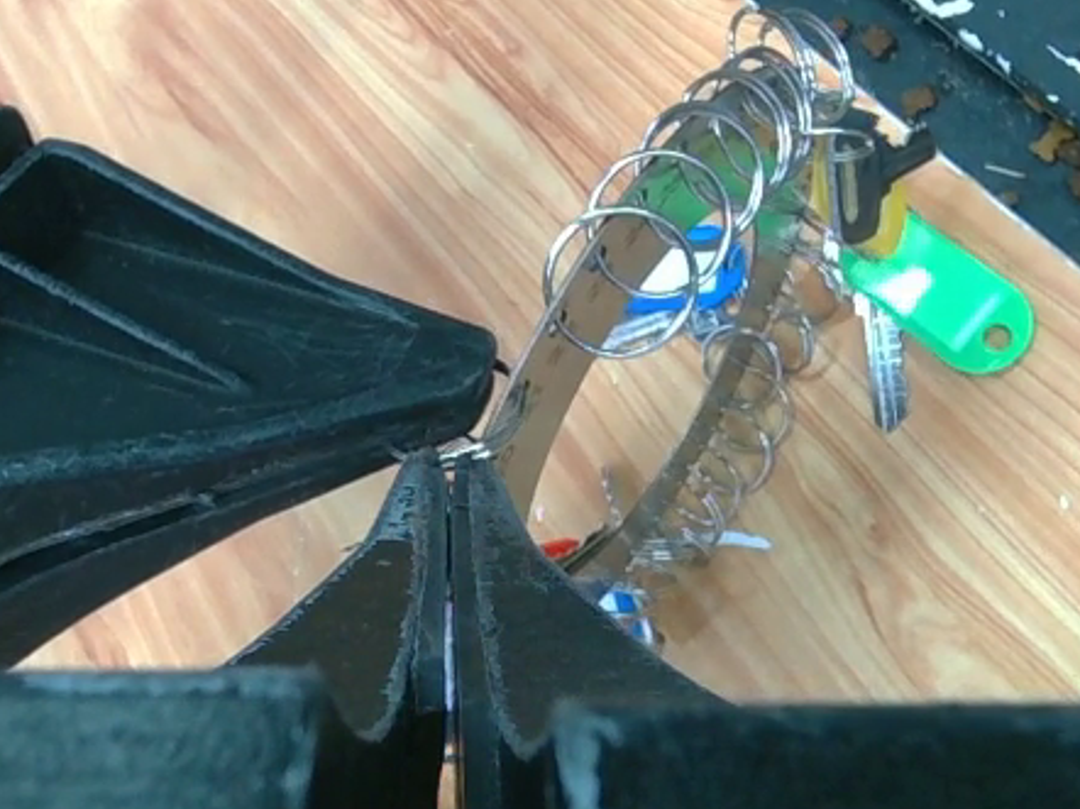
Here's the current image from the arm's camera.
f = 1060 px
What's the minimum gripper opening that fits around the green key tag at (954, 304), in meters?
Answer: 0.021
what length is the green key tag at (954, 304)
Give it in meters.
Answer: 0.036
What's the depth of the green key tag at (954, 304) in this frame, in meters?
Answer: 0.231
